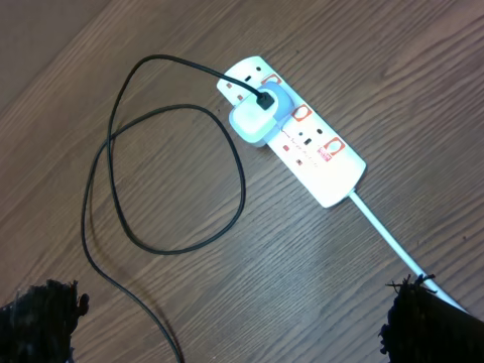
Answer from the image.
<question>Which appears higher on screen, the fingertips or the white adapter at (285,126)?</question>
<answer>The white adapter at (285,126) is higher in the shot.</answer>
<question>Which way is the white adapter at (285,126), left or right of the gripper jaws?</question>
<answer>For the white adapter at (285,126), it's right.</answer>
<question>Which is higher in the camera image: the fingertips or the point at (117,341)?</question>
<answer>In the camera image, the fingertips appear higher than the point at (117,341).</answer>
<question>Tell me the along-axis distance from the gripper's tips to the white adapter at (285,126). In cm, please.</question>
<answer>Roughly 29.3 cm ahead of the tips.</answer>
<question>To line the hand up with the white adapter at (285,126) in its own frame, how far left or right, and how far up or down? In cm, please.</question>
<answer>Move the gripper 5.3 cm right and 2.8 cm down.</answer>
